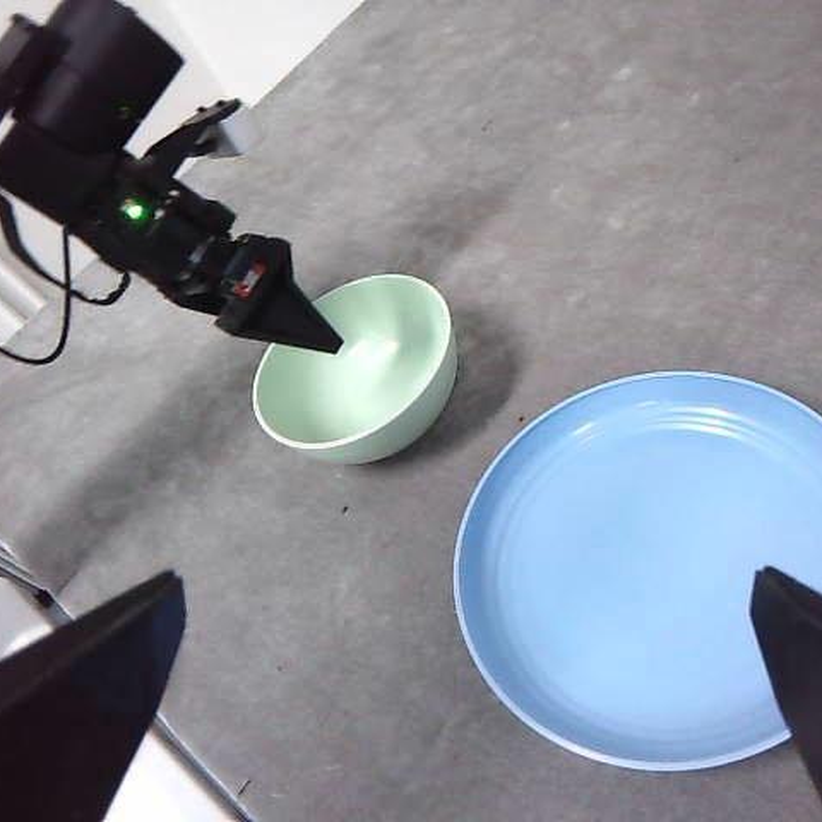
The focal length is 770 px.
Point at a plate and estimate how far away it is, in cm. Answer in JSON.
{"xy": [677, 567], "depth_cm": 36.9}
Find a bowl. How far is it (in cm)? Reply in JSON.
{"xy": [360, 367], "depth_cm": 53.6}
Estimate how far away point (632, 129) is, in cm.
58.9
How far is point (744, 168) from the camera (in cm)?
51.8
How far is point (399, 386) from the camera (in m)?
0.513
